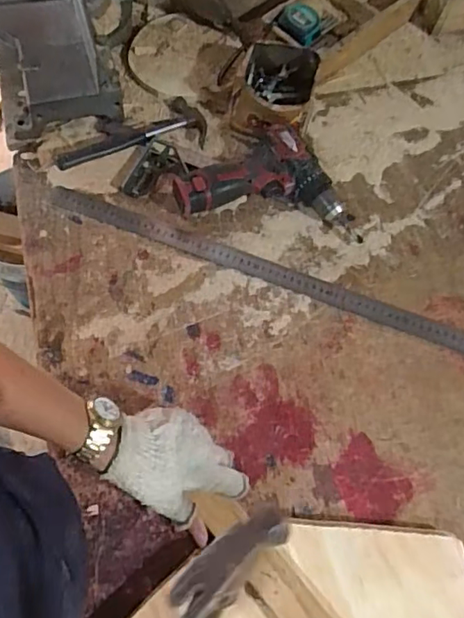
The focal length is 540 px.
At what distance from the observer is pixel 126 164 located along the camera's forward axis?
0.740m

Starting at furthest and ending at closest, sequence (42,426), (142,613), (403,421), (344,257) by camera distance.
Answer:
1. (344,257)
2. (403,421)
3. (142,613)
4. (42,426)

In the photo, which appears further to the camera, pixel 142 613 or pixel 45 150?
pixel 45 150

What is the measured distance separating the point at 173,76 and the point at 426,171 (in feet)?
1.336

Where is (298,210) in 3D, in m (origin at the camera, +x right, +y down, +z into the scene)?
(0.090, -0.138, 0.748)

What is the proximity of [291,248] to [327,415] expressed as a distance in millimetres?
218

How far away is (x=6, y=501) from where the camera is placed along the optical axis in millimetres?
393

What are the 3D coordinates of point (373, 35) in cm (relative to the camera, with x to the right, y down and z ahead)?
(22.6, -44.1, 84.6)

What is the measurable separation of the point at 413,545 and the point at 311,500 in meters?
0.103

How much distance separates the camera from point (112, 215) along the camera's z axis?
71.9 cm

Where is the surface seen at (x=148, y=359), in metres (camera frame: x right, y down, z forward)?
(-0.101, 0.059, 0.650)

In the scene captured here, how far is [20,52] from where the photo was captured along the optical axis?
74.1cm

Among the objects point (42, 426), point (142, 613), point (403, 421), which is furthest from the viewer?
point (403, 421)

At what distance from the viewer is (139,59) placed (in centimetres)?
81.1

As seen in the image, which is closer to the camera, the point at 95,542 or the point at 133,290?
the point at 95,542

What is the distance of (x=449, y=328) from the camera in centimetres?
70.4

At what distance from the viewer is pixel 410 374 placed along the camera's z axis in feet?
2.219

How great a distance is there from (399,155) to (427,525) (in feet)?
1.614

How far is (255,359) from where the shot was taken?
665mm

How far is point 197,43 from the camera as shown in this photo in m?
0.825

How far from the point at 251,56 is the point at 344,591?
0.678 m

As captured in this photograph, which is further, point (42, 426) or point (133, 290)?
point (133, 290)

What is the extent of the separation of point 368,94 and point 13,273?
2.683 feet
